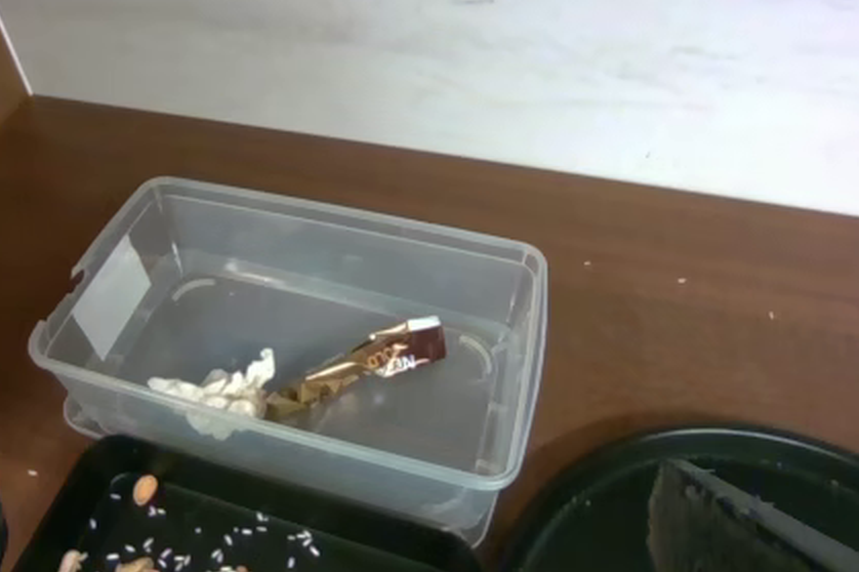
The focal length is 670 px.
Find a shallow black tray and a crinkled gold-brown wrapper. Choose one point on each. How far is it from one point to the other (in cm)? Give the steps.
Shallow black tray: at (361, 515), depth ~ 42.3 cm
Crinkled gold-brown wrapper: at (361, 368), depth ~ 48.7 cm
Offset in the image plane ~ 8.4 cm
Depth offset = 48.7 - 42.3 = 6.4 cm
Straight-line distance = sqrt(offset in the image plane**2 + depth offset**2) = sqrt(8.4**2 + 6.4**2) = 10.6 cm
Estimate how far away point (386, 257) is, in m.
0.517
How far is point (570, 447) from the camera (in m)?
0.477
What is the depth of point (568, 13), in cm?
55.9
